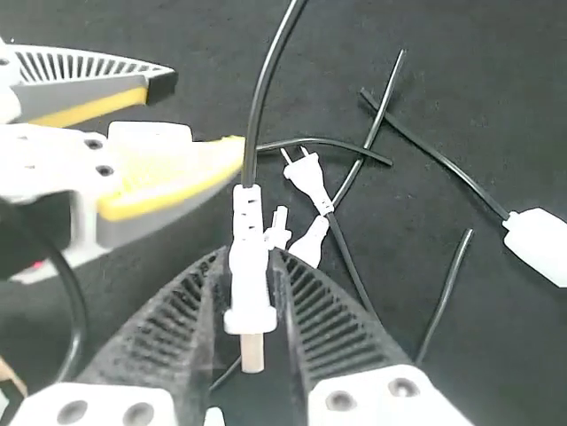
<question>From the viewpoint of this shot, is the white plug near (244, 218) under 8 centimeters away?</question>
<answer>Nope.</answer>
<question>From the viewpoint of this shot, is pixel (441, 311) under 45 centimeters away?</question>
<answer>Yep.</answer>
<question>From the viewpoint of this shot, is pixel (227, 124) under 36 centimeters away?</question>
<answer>Yep.</answer>
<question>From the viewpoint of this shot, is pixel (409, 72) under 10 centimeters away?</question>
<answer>Nope.</answer>
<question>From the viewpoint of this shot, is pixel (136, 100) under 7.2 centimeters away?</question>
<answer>Nope.</answer>
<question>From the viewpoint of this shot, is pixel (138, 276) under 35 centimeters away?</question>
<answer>Yep.</answer>
